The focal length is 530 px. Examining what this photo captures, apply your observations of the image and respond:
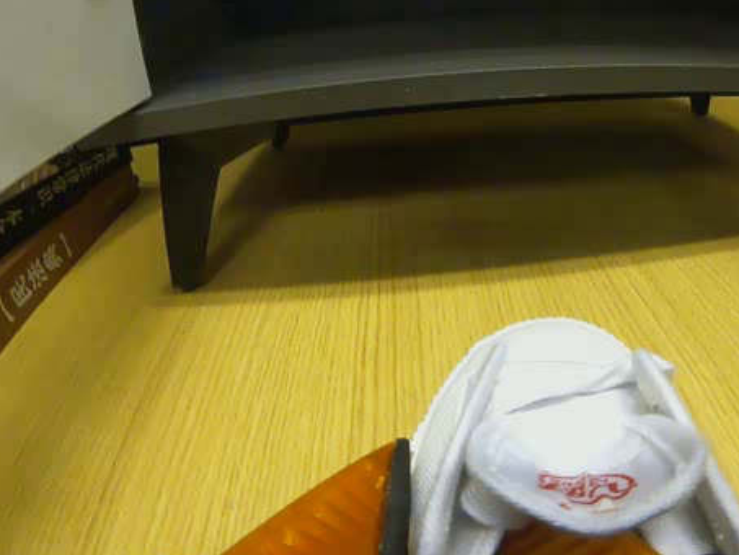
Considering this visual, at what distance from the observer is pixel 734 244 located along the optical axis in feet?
0.807

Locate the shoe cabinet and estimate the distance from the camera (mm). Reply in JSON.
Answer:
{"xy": [490, 61], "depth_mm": 216}

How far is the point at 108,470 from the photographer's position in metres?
0.192

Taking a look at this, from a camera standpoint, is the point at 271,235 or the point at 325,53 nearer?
the point at 325,53

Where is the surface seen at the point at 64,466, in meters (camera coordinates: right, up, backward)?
(-0.142, -0.100, -0.194)

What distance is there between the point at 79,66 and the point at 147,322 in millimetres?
163

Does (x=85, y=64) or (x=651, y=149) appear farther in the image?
(x=651, y=149)

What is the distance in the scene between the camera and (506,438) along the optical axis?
0.451 feet

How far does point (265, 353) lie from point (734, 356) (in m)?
0.215

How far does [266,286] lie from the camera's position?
29.1 centimetres

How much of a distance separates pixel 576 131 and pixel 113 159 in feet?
1.334

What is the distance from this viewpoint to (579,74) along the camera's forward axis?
19.7 cm

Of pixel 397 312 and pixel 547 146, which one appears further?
pixel 547 146

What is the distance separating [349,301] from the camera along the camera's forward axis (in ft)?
0.885

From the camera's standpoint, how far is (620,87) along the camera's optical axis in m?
0.197

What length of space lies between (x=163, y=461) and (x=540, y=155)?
348 mm

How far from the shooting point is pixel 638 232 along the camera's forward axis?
27.3cm

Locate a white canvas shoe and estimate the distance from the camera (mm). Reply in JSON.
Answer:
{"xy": [563, 430], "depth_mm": 138}

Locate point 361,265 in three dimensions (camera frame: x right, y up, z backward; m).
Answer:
(-0.005, 0.008, -0.296)
